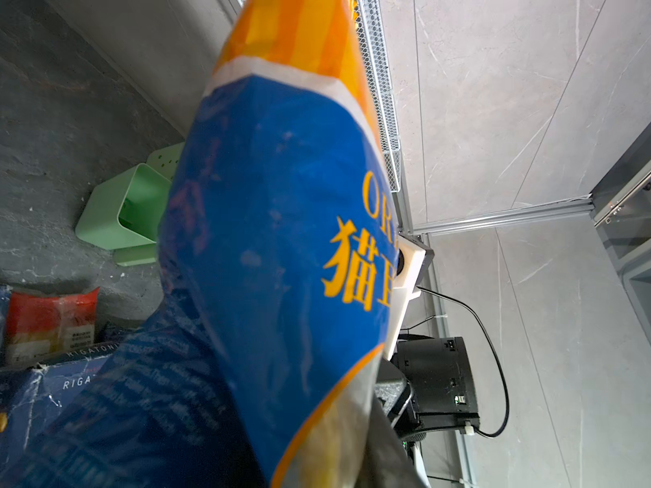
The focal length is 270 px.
Does point (212, 94) or point (551, 375) sit farther from the camera? Answer in a sentence.
When point (212, 94) and point (551, 375) are compared by camera distance, the farther is point (551, 375).

whats closer to the camera point (55, 192) or point (406, 203)
Answer in a sentence.
Between point (406, 203) and point (55, 192), the nearer to the camera turns out to be point (55, 192).

Guess how far point (457, 461) is from the lens. Answer in cm. Answer in a sentence.
The distance from the camera to point (457, 461) is 72.9 centimetres.

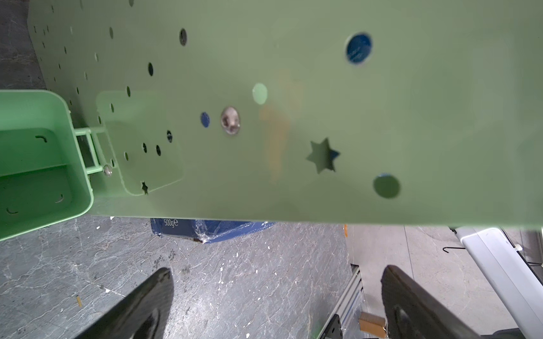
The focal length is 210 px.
Does point (165, 291) or point (462, 335) sit farther from the camera? Answer in a sentence.
When point (165, 291) and point (462, 335) are compared by camera distance, the farther is point (165, 291).

whats closer to the camera point (122, 142) or point (121, 193)
Answer in a sentence.
Between point (121, 193) and point (122, 142), the nearer to the camera turns out to be point (122, 142).

Guess how far point (245, 316) is from the lens. Answer in cm. Answer in a sentence.
The distance from the camera to point (245, 316) is 40.2 centimetres.

